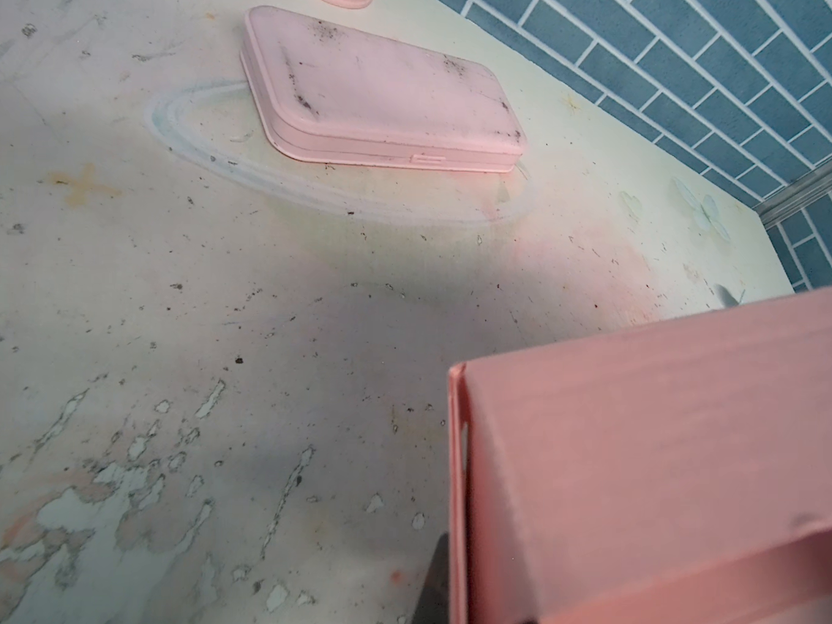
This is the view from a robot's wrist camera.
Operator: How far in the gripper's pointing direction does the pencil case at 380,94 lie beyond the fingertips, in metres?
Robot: 0.240 metres
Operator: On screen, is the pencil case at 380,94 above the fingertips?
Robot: Yes
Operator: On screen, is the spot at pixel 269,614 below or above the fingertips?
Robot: Below
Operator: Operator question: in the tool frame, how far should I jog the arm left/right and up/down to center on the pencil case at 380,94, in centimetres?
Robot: Left 5.4 centimetres / up 8.6 centimetres
